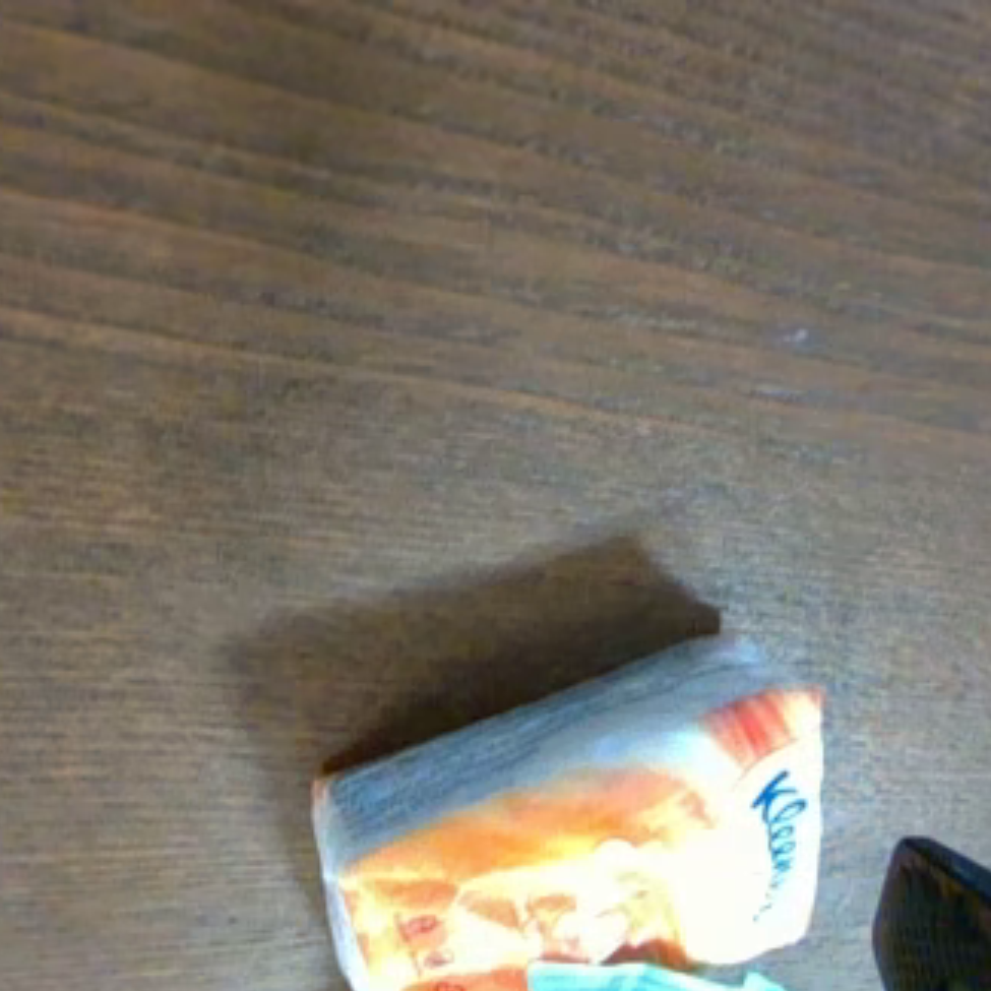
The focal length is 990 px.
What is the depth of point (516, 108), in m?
0.129
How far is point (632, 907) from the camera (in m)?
0.144
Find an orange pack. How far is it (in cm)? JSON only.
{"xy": [593, 833], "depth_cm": 13.7}
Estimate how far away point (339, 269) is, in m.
0.130
